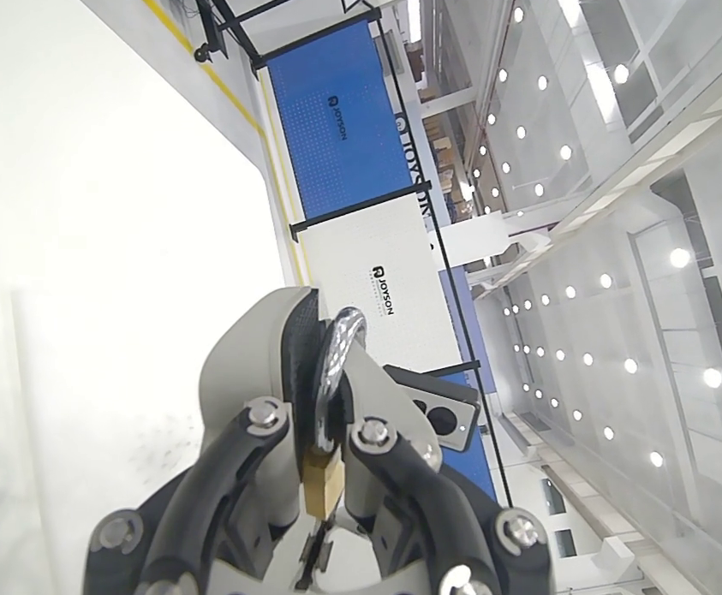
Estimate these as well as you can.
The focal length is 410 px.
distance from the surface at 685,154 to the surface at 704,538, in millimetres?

4275 millimetres.

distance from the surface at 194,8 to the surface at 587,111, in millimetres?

4300 millimetres.

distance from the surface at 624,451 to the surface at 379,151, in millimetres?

5436 millimetres.

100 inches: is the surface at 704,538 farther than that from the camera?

Yes.

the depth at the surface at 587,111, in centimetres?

486.5 centimetres.

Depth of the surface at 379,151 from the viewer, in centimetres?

331.2 centimetres.

